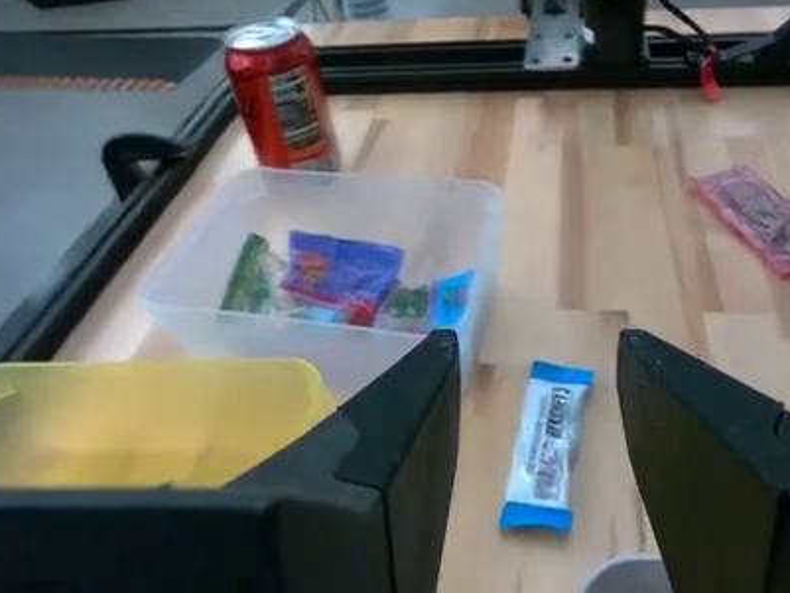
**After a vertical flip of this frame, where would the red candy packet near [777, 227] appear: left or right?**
Right.

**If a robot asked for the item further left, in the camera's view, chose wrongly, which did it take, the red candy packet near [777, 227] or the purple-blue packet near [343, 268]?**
The red candy packet.

